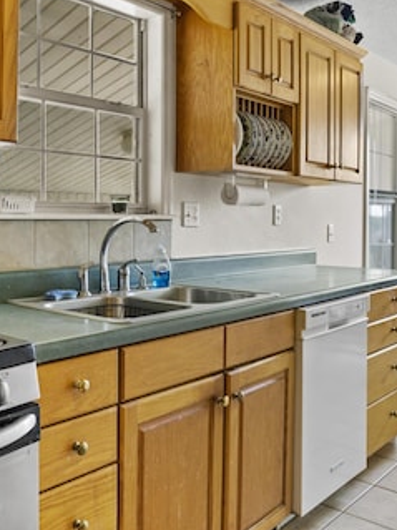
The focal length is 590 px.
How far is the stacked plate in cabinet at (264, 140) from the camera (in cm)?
278.1
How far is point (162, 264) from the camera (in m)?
2.496
